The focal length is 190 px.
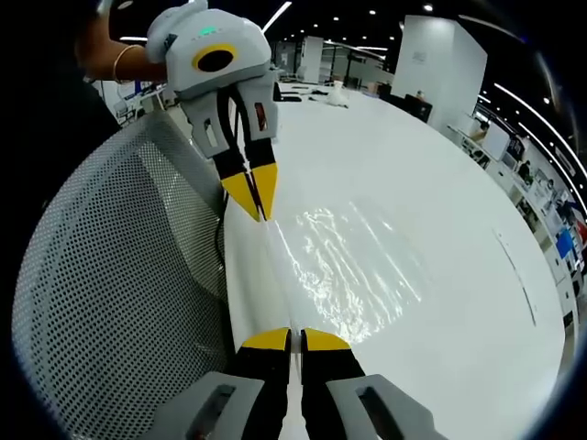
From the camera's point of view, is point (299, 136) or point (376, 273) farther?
point (299, 136)

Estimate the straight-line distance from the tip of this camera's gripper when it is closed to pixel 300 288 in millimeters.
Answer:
62

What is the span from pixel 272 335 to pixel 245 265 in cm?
11.9

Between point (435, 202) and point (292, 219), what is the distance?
0.995 feet

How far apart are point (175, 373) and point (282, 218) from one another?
0.208m

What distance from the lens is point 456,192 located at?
36.8 cm

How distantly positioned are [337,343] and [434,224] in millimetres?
299

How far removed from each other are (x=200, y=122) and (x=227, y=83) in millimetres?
38

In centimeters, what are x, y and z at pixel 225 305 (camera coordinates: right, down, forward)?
(-7.6, 7.9, 19.1)

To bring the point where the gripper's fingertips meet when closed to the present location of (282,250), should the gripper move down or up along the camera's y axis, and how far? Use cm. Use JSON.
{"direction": "up", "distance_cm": 3.6}

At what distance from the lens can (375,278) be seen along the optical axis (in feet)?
0.663

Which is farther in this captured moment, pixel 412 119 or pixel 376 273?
pixel 412 119

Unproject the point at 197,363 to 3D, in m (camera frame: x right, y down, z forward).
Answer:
(-0.081, 0.110, 0.120)

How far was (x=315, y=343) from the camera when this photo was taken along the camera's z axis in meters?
0.086

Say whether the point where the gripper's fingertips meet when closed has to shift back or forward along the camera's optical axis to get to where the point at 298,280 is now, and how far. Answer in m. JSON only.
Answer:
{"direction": "forward", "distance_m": 0.067}

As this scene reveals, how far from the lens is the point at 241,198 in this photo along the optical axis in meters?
0.157

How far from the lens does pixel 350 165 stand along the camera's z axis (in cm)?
35.3

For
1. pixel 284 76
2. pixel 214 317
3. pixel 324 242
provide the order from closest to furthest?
pixel 214 317 < pixel 324 242 < pixel 284 76

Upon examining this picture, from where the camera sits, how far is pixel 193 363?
0.382 feet

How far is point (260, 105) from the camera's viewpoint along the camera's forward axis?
0.125 metres

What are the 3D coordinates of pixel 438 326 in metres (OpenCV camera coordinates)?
(0.172, 0.111, 0.162)

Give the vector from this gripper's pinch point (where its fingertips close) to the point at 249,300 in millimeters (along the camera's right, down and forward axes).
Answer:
(-55, 9, 48)

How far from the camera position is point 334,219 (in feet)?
0.835

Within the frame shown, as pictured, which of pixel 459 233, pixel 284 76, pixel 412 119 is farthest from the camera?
pixel 284 76

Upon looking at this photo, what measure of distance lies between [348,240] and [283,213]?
0.295 ft

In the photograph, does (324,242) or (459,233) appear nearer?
(324,242)

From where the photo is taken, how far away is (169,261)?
152 mm
